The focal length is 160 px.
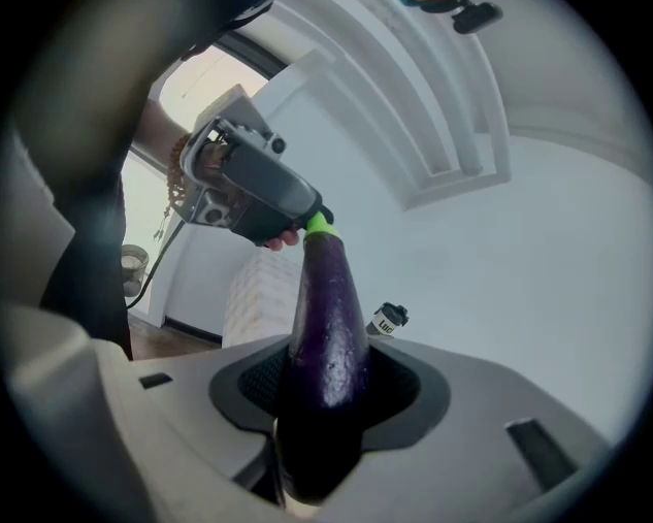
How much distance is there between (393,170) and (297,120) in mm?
626

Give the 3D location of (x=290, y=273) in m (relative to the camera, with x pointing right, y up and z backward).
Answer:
(-0.170, -0.058, -0.719)

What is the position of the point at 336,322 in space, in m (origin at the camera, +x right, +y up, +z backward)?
(0.006, -0.036, -0.088)

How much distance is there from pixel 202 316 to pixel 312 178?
110.0 cm

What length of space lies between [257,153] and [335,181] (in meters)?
0.82

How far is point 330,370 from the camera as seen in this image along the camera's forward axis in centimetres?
7.1

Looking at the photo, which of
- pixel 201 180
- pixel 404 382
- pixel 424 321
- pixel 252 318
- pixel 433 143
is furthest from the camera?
pixel 433 143

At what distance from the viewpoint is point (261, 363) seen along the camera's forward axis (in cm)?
6.7

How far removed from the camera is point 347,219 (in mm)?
902

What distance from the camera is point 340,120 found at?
65.2 cm

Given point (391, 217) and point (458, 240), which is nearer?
point (458, 240)

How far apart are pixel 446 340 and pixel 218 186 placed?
800mm

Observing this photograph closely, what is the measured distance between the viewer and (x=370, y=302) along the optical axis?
891 millimetres

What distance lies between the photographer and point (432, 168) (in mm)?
850

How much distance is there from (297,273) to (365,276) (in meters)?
0.48

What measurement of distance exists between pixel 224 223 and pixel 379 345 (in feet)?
0.56

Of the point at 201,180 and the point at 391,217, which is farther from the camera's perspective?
the point at 391,217

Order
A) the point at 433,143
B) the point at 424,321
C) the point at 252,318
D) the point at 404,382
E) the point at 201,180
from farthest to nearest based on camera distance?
the point at 433,143
the point at 424,321
the point at 252,318
the point at 201,180
the point at 404,382

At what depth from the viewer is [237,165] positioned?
0.08 m

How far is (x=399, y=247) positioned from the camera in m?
0.91

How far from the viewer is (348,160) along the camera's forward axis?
2.490 feet

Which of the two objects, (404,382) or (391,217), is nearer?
(404,382)

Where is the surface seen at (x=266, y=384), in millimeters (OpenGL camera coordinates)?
(-33, -67, -69)
